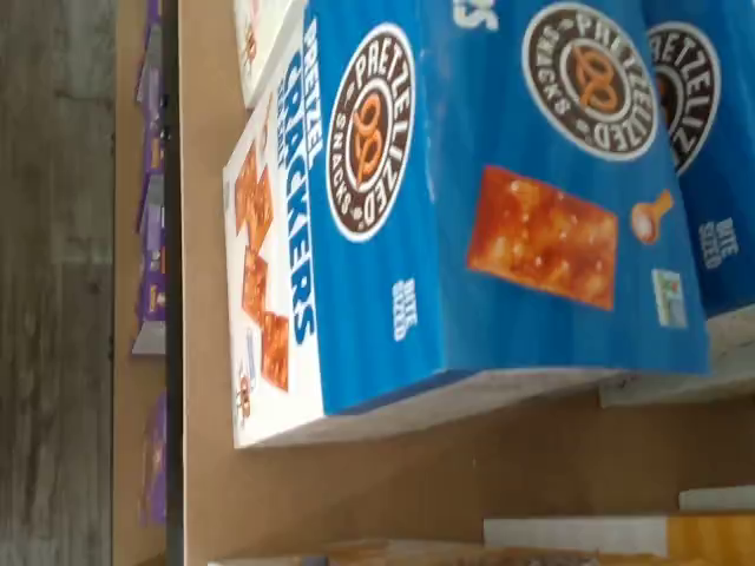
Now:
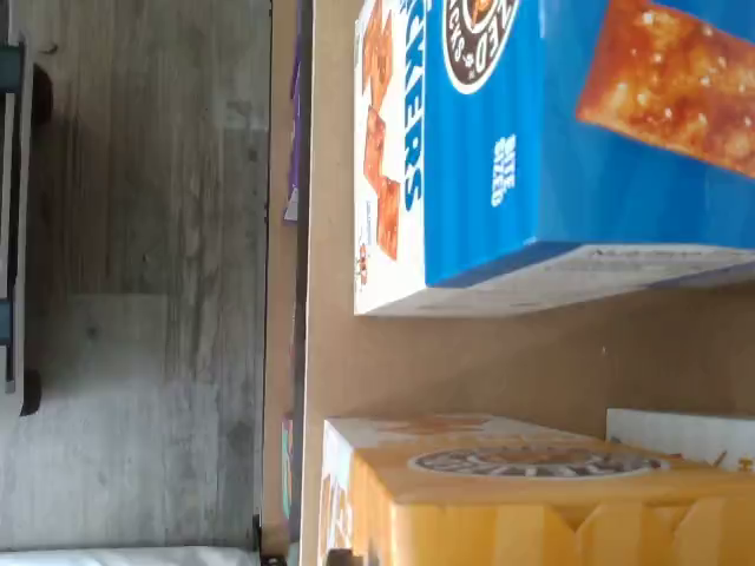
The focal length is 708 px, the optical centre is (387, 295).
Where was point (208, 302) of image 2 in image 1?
[44, 448]
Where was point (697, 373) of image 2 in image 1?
[557, 476]
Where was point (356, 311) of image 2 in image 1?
[237, 445]
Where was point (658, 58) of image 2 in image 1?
[526, 217]
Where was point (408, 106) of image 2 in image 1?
[294, 249]
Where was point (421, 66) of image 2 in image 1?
[306, 215]
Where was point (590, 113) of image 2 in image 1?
[478, 262]
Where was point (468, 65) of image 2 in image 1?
[357, 217]
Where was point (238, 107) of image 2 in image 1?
[79, 242]
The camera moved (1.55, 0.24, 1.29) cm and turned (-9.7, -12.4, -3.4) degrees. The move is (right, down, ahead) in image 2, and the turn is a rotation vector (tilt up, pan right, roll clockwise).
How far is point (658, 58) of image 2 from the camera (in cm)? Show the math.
Match in image 1: (526, 217)
Lens distortion: small
Without the rotation = (526, 217) rotated by (9.7, 12.4, 3.4) degrees = (712, 96)
Disparity in x = 712 - 658 = 54 px
Pixels from centre = 712 - 387 = 325 px
Depth = (focal length * move right - pixels from centre * move ahead) / disparity = (708 * 1.55 - 325 * 1.29) / 54 = (1097.4 - 419.25) / 54 = 678.15 / 54 = 12.6 cm
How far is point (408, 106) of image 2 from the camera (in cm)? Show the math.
Match in image 1: (294, 249)
Lens distortion: small
Without the rotation = (294, 249) rotated by (9.7, 12.4, 3.4) degrees = (454, 125)
Disparity in x = 454 - 408 = 46 px
Pixels from centre = 454 - 387 = 67 px
Depth = (focal length * move right - pixels from centre * move ahead) / disparity = (708 * 1.55 - 67 * 1.29) / 46 = (1097.4 - 86.43) / 46 = 1010.97 / 46 = 22.0 cm
